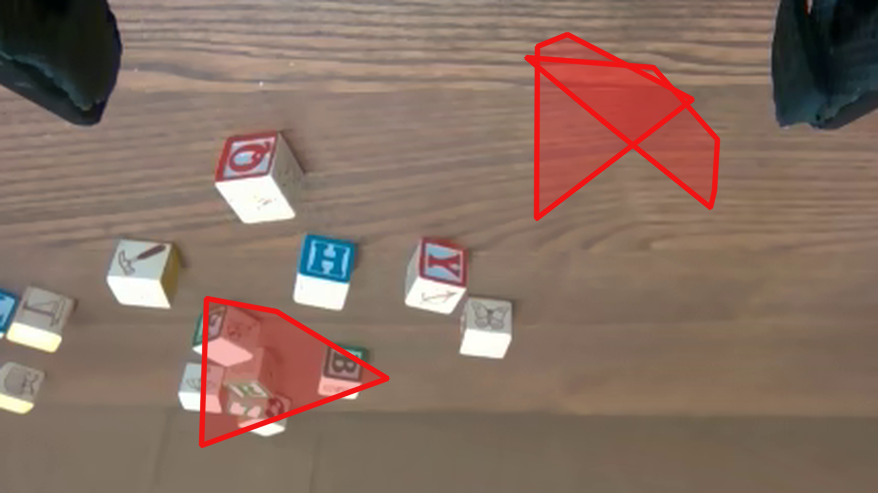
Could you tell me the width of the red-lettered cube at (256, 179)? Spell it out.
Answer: forty-one millimetres
